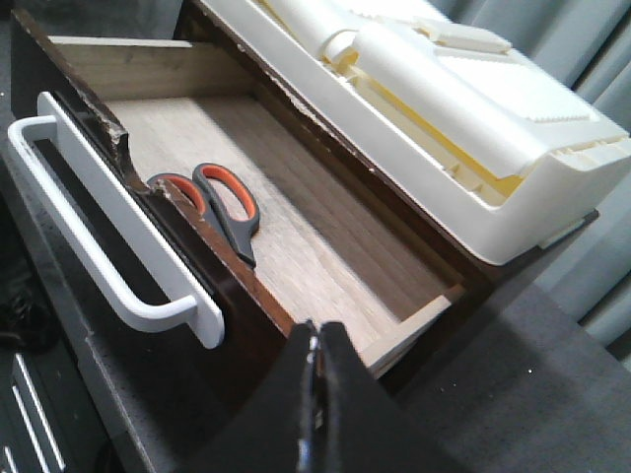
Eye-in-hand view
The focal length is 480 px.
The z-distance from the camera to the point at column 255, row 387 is 23 cm.
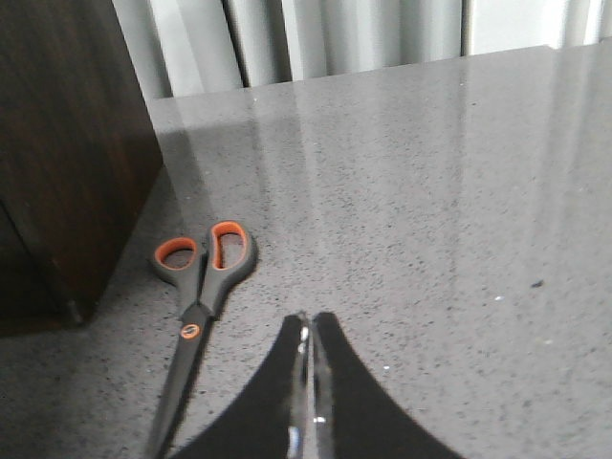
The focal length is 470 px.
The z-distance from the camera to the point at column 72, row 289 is 29 cm.
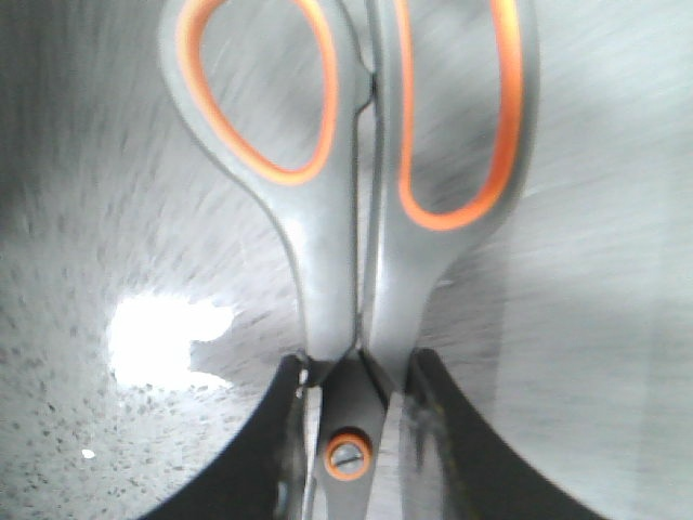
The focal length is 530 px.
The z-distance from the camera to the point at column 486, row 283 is 21 cm.
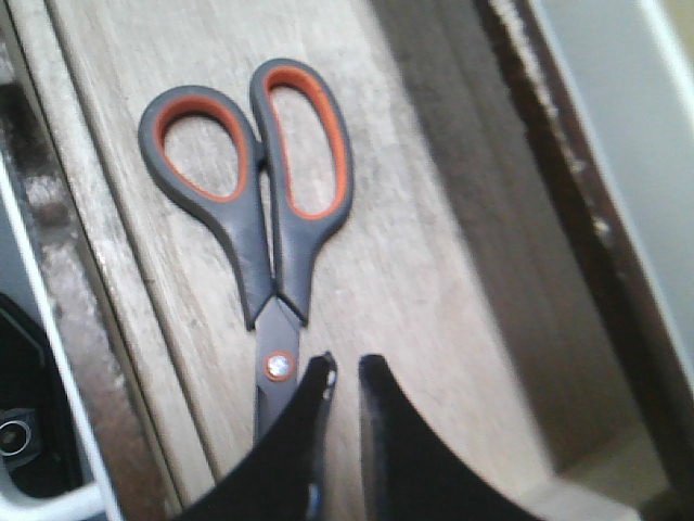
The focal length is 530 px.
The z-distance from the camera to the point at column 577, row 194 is 15 cm.
